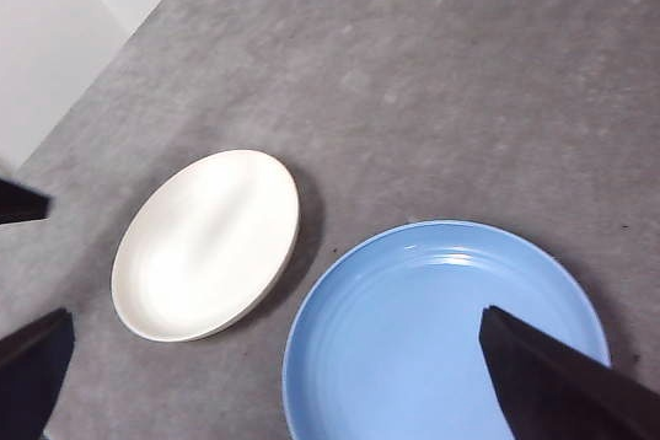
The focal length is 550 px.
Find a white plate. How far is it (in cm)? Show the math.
Location: (205, 248)
Endpoints: (132, 329), (280, 165)
Size in pixels = √((280 - 132)² + (329 - 165)²) = 221 px
Real size ≈ 19.3 cm
Depth = focal length · real size / size in pixels = 550 · 19.3 / 221 = 48.0 cm
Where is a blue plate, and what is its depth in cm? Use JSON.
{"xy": [391, 403], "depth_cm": 35.9}
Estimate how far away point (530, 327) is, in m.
0.110
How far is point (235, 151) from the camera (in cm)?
55.0
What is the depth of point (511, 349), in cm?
10.6
